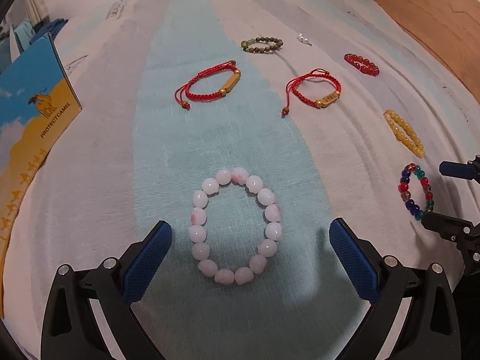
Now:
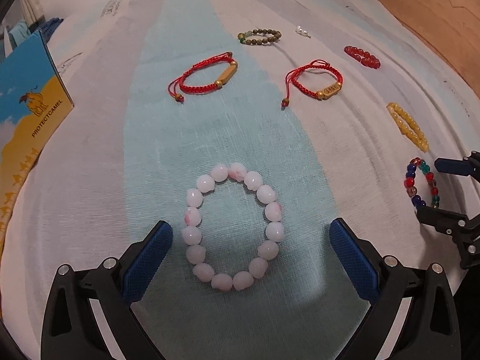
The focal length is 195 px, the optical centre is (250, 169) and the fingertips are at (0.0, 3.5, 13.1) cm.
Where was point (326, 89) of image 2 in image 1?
[325, 97]
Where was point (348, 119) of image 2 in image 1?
[345, 127]
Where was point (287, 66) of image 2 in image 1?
[288, 74]
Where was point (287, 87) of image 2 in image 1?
[288, 96]
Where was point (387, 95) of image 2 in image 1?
[385, 102]
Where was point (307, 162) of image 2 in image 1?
[304, 167]
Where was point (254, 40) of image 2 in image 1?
[256, 48]
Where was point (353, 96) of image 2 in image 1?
[351, 104]
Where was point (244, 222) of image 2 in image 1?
[245, 223]
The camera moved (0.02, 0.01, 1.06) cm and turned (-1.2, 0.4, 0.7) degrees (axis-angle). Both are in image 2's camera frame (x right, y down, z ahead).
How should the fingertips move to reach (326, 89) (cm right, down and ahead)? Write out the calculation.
Match in image 1: (325, 97)
Lens distortion: too large to triangulate
Estimated depth: about 17.1 cm
Right of the camera: about 7.6 cm
Down from the camera: about -8.0 cm
Offset = (right, down, depth) - fingertips = (7.6, -8.0, 17.1) - (0.0, 3.5, 13.1) = (7.6, -11.5, 4.0) cm
Between the fingers? no
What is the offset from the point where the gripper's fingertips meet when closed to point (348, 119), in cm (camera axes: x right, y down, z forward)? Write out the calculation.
Match in image 1: (345, 127)
Lens distortion: too large to triangulate
Estimated depth: about 16.2 cm
Right of the camera: about 9.2 cm
Down from the camera: about -4.7 cm
Offset = (right, down, depth) - fingertips = (9.2, -4.7, 16.2) - (0.0, 3.5, 13.1) = (9.2, -8.2, 3.1) cm
Between the fingers? no
